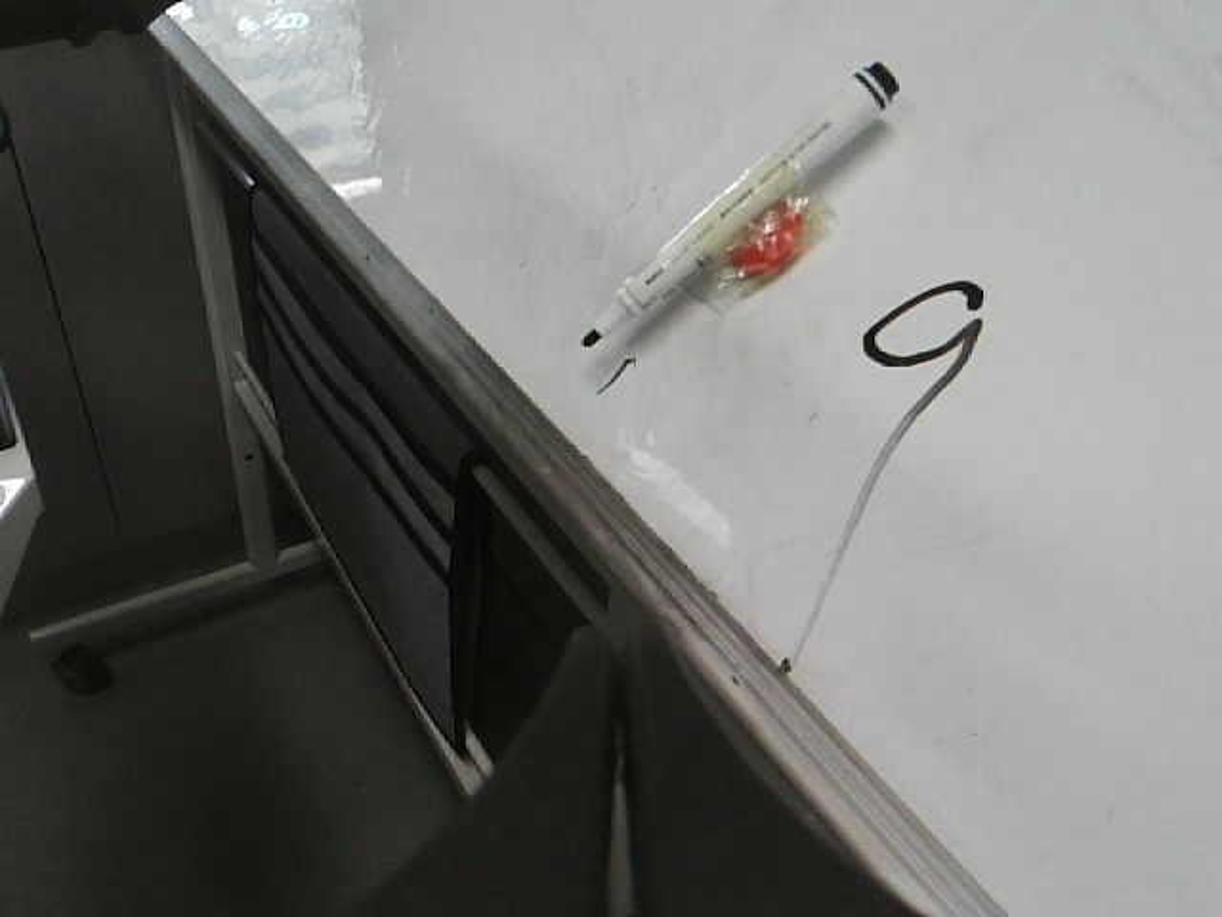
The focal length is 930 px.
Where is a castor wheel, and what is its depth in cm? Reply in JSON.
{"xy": [77, 671], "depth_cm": 118.6}
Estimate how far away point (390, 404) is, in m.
0.584
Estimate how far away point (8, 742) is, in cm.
114.3
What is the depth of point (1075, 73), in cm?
29.6
